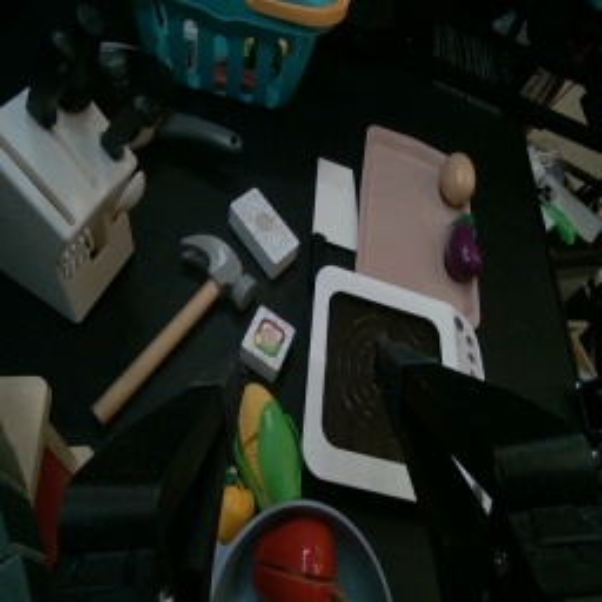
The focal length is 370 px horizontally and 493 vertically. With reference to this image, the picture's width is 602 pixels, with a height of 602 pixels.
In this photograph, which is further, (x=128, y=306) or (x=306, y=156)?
(x=306, y=156)

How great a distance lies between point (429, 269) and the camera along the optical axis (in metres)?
0.429

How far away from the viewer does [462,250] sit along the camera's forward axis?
420mm

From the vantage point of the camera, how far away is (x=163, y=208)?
37.8cm

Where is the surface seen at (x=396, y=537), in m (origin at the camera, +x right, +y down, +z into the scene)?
(0.078, 0.145, 0.303)

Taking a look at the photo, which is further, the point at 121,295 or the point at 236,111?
the point at 236,111

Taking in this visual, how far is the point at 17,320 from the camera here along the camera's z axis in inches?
11.97

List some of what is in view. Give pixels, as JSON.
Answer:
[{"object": "hammer", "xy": [189, 309]}, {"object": "pink tray", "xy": [412, 224]}]

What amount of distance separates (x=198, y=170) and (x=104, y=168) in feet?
0.504

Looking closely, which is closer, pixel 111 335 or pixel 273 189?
pixel 111 335

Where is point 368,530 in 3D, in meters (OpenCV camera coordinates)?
(0.054, 0.139, 0.300)

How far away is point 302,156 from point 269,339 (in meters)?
0.208

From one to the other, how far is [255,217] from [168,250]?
0.088m

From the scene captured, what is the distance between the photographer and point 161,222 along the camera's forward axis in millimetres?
371

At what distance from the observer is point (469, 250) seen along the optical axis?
0.418 metres

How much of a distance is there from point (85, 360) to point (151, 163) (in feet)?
0.580

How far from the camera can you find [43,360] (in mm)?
297

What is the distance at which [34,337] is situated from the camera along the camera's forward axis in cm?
30.2
